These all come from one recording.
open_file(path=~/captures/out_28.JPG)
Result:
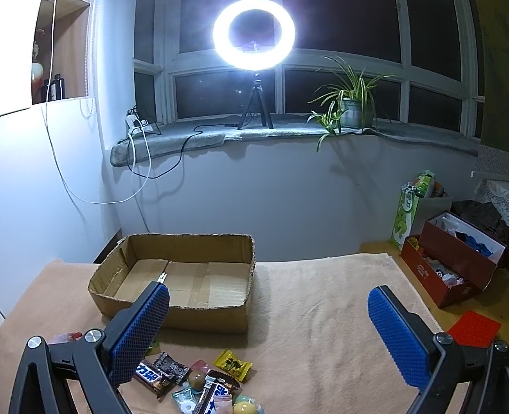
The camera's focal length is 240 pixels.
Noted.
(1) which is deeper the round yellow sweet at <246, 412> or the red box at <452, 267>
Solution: The red box
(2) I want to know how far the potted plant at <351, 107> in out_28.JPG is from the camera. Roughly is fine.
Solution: 68 cm
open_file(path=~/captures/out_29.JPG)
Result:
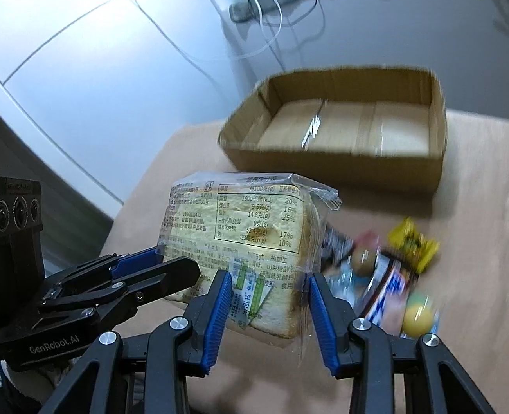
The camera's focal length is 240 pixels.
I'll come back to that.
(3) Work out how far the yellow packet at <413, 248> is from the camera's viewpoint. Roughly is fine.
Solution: 17 cm
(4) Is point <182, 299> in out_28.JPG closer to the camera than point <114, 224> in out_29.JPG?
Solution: Yes
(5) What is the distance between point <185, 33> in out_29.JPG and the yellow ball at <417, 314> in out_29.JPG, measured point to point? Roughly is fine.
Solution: 74 cm
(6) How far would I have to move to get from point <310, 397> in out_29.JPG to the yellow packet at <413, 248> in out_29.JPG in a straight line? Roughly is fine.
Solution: 15 cm
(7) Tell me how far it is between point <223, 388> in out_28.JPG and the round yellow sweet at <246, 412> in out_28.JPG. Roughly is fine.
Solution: 4 cm
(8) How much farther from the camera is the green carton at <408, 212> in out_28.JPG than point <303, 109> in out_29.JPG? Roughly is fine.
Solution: 41 cm
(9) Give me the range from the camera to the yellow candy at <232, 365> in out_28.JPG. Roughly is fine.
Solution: 25 cm
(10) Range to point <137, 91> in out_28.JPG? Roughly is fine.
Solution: 109 cm
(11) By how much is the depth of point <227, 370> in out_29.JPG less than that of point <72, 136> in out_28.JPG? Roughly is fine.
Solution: 37 cm
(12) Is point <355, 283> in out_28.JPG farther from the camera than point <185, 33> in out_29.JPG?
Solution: No
